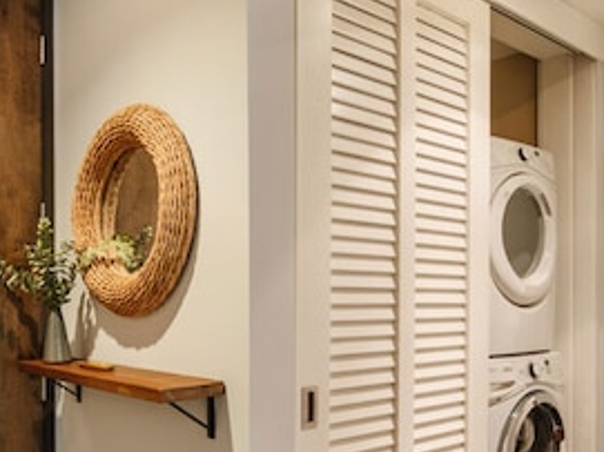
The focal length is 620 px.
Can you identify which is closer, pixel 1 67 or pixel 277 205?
pixel 277 205

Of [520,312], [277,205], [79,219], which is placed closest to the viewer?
[277,205]

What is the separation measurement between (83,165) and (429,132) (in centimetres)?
117

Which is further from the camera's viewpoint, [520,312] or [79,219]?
[520,312]

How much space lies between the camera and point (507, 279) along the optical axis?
2.65m

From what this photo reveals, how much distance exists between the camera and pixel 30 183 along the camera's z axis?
2.27 metres

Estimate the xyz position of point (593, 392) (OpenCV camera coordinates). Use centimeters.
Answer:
(134, 80, 305)

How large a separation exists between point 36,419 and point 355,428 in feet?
4.01

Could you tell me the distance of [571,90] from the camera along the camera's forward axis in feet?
10.5

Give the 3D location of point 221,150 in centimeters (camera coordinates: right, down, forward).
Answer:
(-22, -19, 167)

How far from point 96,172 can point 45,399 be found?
2.97 feet

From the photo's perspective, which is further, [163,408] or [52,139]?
[52,139]

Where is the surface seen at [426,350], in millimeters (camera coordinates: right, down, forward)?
(402, 426, 2112)

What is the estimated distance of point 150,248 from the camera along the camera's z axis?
6.27 feet

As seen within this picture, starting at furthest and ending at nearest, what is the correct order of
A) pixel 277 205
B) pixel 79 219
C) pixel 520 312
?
pixel 520 312 > pixel 79 219 > pixel 277 205

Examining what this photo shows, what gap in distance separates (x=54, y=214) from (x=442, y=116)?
145cm

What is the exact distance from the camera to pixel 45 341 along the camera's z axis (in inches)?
79.7

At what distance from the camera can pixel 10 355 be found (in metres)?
2.14

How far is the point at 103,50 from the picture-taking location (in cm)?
212

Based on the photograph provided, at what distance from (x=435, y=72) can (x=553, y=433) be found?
5.57 ft

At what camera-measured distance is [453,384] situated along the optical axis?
2207 mm

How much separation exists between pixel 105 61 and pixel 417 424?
160 cm

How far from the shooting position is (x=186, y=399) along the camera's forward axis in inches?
58.6
